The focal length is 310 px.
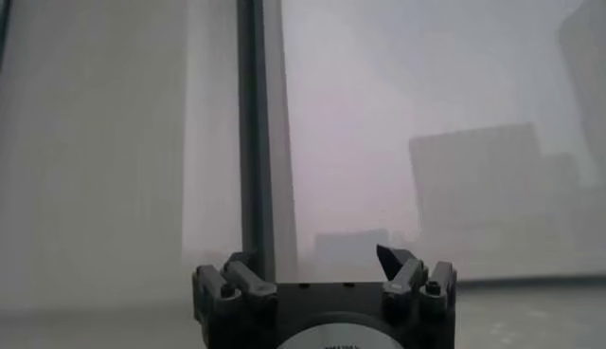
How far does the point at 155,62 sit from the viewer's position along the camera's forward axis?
3.785 feet

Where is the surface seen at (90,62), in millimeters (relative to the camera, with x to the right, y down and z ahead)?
(-846, -462, 1214)

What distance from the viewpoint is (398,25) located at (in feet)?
3.354

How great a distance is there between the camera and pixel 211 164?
102.5 cm

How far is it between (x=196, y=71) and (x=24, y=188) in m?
0.781

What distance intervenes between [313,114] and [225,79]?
345 millimetres

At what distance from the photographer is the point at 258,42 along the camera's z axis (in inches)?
43.58

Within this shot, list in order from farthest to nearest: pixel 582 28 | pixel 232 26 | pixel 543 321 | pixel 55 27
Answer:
pixel 55 27 > pixel 232 26 > pixel 582 28 > pixel 543 321

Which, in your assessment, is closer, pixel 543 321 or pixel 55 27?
pixel 543 321

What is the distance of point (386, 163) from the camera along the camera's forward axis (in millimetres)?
926

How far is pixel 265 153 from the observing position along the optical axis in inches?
39.55

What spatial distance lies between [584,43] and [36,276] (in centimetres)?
187.6

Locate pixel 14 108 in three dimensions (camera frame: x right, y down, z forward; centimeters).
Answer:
(-116.7, -28.5, 123.9)

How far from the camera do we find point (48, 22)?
1.305 metres

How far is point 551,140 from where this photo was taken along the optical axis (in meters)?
0.831

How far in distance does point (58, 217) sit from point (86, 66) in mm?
588

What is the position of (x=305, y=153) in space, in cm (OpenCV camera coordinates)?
(-0.1, -8.4, 98.4)

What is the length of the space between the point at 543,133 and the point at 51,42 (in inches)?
71.33

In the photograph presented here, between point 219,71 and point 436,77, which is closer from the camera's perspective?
point 436,77

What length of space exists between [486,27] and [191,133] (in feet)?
3.298

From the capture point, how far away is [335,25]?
1.069 meters

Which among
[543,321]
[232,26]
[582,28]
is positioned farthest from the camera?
[232,26]
